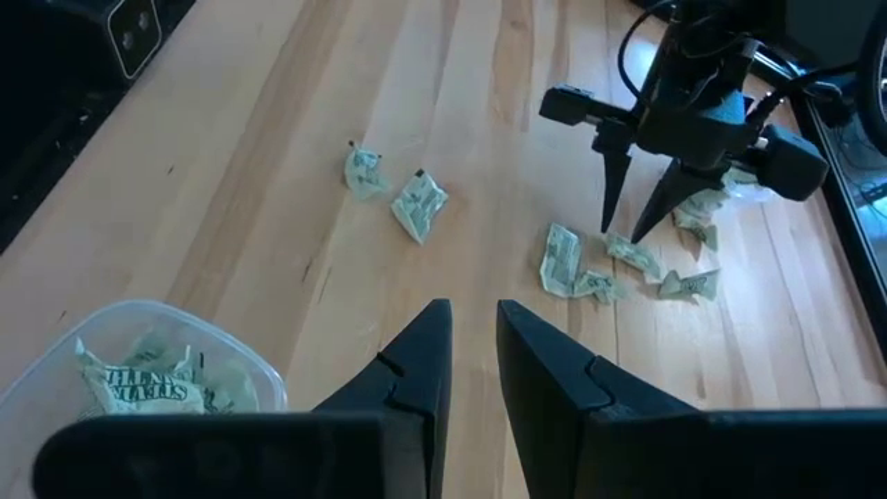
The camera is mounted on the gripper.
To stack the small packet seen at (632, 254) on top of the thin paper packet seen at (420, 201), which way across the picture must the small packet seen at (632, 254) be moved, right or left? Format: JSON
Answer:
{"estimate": "left"}
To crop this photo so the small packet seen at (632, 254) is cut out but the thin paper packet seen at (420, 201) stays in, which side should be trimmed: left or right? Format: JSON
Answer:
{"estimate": "right"}
